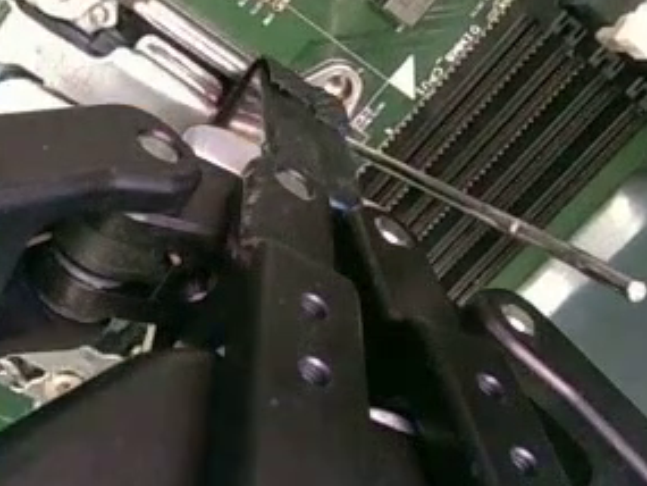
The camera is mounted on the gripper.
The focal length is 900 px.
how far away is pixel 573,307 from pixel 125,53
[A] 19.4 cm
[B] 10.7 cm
B
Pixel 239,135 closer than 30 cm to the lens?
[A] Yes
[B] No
A
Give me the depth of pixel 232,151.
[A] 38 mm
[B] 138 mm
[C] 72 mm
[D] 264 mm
B
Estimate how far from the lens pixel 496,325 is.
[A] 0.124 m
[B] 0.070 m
A
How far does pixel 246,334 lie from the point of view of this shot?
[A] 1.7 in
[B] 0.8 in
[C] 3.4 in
C
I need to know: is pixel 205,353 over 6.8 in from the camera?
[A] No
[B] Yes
A
